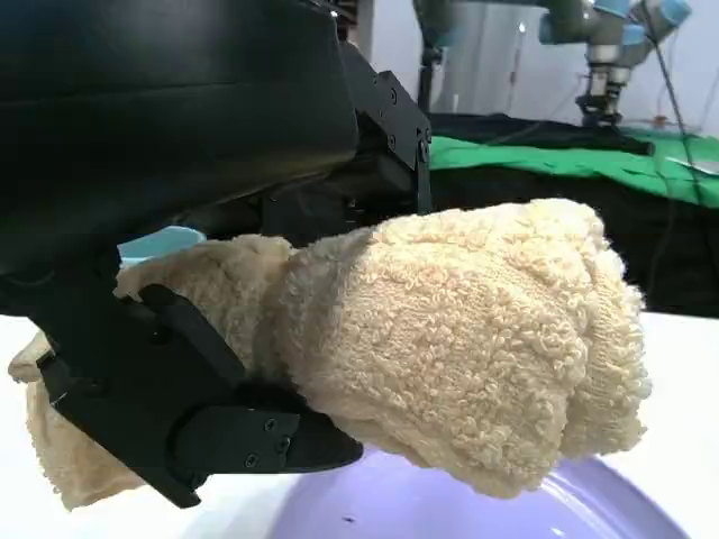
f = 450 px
Taking depth into account, what's the distance between point <484, 400> and the towel at <483, 349> (cm)? Roughly is fine. Number only. Answer: 1
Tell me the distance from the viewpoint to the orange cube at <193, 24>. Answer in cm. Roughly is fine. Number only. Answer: Not visible
